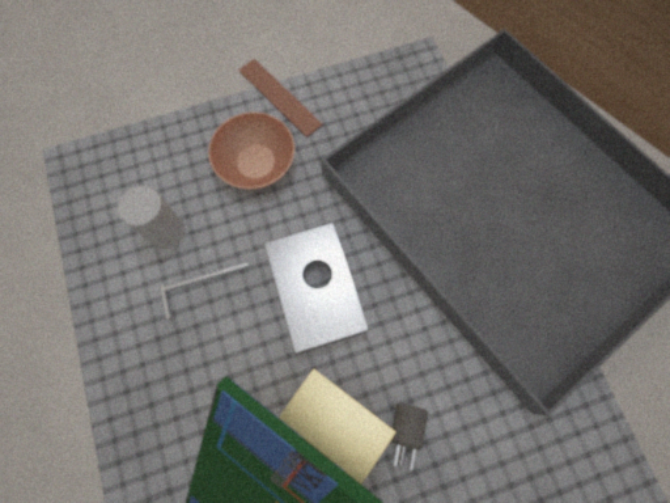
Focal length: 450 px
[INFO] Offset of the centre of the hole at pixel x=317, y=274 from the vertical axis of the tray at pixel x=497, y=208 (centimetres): 20.0
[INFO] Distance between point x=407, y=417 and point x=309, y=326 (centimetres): 10.7
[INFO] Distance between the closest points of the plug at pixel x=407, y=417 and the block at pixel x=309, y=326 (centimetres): 6.4
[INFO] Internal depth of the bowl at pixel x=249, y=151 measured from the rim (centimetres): 2.4
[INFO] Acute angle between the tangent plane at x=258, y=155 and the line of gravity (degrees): 90
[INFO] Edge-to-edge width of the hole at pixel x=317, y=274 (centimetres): 2.8
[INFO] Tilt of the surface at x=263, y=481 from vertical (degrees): 30
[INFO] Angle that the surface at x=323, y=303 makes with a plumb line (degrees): 90
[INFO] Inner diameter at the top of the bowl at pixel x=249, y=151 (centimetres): 7.9
